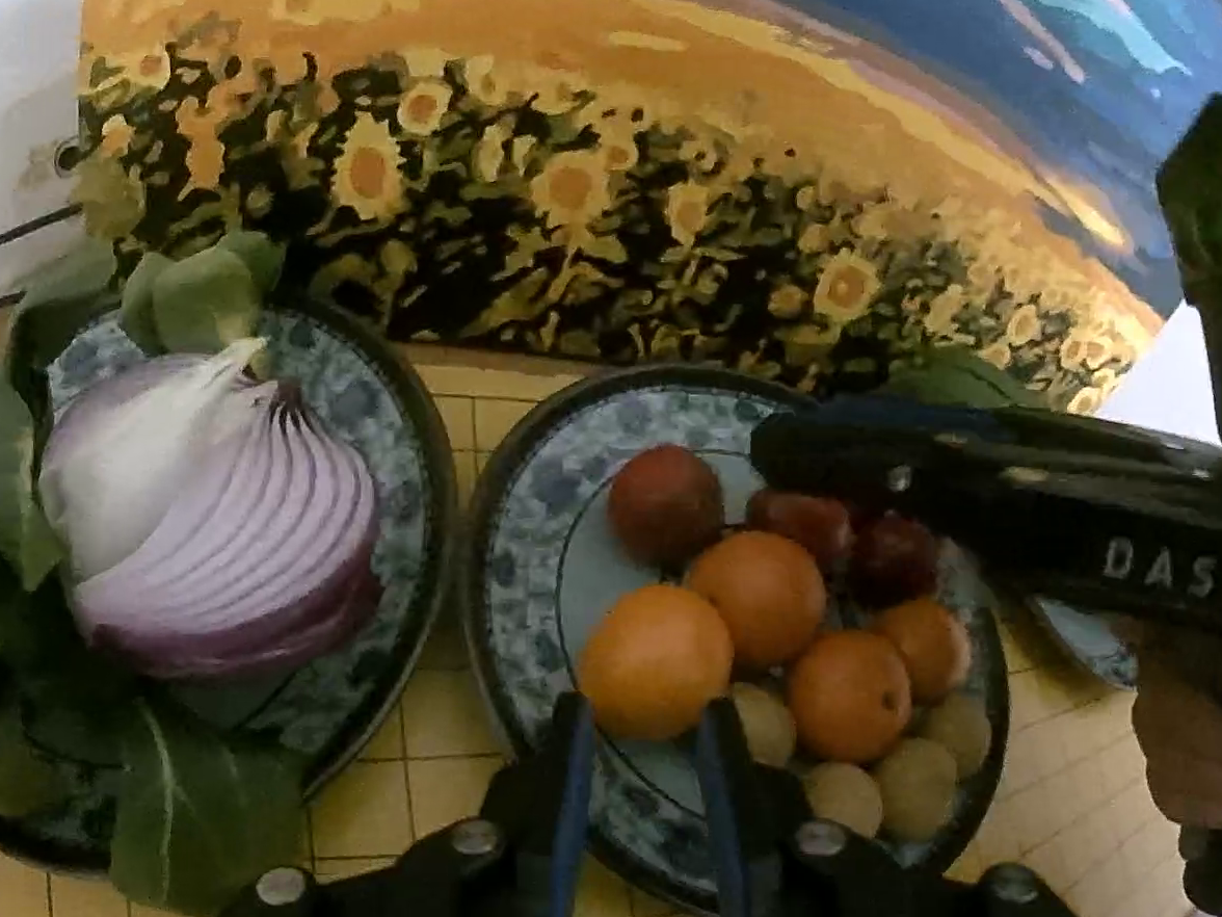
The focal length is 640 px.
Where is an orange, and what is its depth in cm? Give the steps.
Position in the image: (763, 580)
Edge pixels: (727, 538), (802, 650)
Span in pixels = sqrt((802 - 727)**2 + (650 - 538)**2) = 135 px
True span ~ 3.4 cm
Distance = focal length * true span / span in pixels = 640 * 3.4 / 135 = 16.1 cm
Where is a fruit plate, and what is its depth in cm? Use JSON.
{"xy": [543, 567], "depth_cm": 16.3}
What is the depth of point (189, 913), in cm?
8.6
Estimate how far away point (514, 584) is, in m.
0.154
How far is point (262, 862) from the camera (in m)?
0.094
